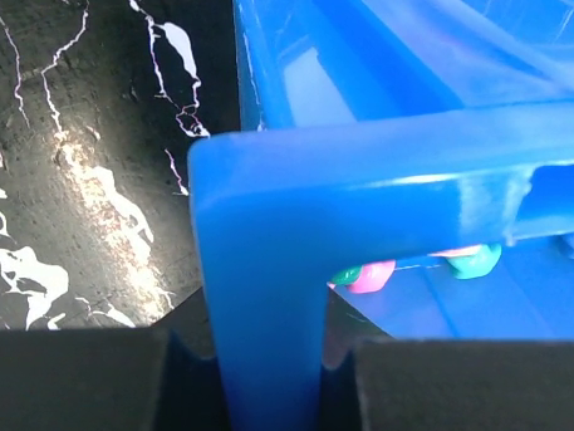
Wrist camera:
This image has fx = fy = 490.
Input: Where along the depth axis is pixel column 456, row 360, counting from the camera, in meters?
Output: Looks like 0.037 m.
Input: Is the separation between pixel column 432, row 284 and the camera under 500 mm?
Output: yes
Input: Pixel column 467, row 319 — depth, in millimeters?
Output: Roughly 198 mm from the viewpoint.
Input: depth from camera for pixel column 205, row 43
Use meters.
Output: Maybe 0.220 m.
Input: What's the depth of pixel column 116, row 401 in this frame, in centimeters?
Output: Close to 3.4 cm.
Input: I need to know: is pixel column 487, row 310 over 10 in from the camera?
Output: no
